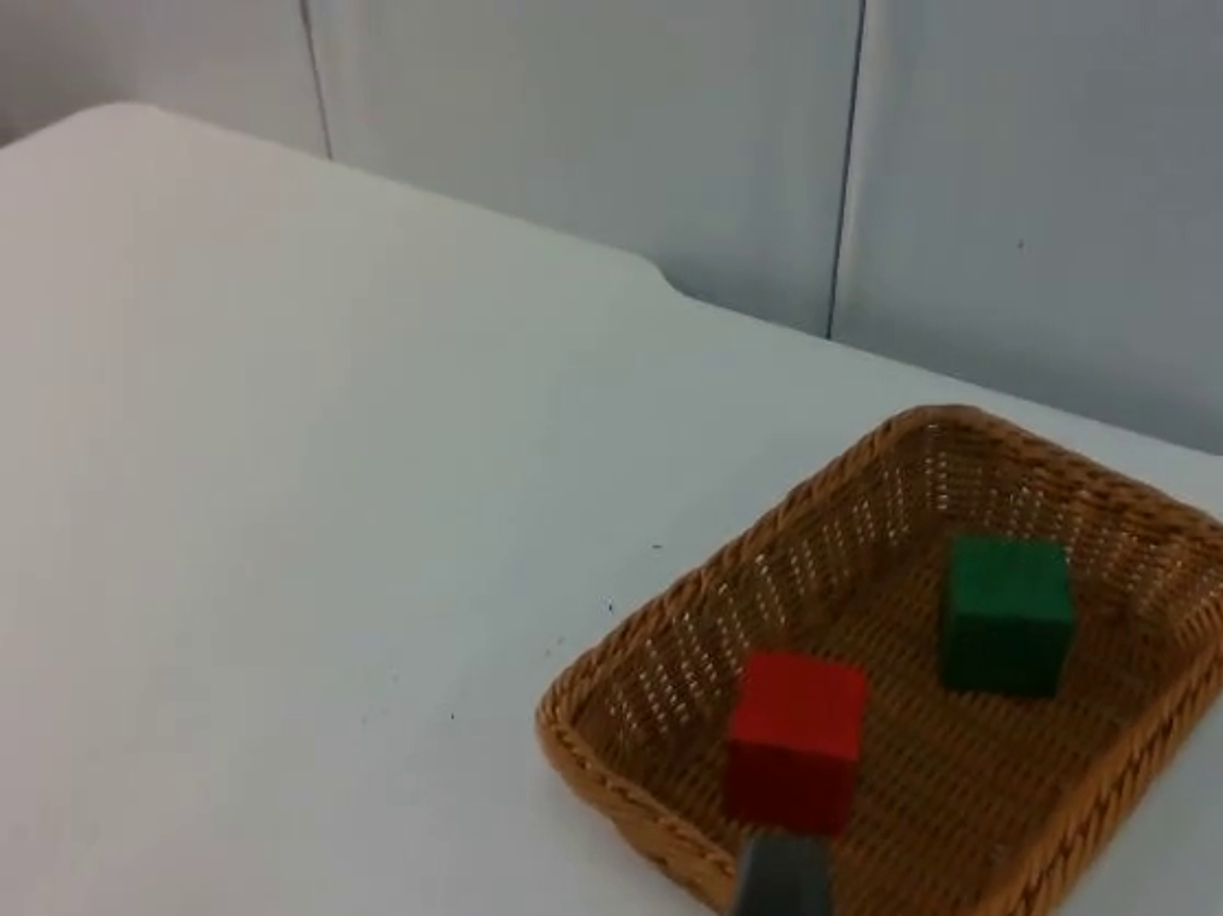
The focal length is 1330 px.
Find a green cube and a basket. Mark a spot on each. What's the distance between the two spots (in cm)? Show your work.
Green cube: at (1011, 623), depth ≈ 55.7 cm
Basket: at (991, 798), depth ≈ 54.8 cm
Gap across the image ≈ 7.2 cm
Depth gap = 55.7 − 54.8 = 0.9 cm
Distance = √(gap across the image² + depth gap²) = √(7.2² + 0.9²) = 7.3 cm
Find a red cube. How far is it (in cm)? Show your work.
Pixel: (796, 722)
Opposite edges: (727, 735), (858, 751)
Apparent span = √((858 − 727)² + (751 − 735)²) = 132 px
True span ≈ 4.9 cm
Distance from the camera = focal length × true span ÷ apparent span = 1330 × 4.9 ÷ 132 = 49.4 cm
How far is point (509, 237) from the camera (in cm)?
90.7
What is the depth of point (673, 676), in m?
0.558
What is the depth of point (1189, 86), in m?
0.663
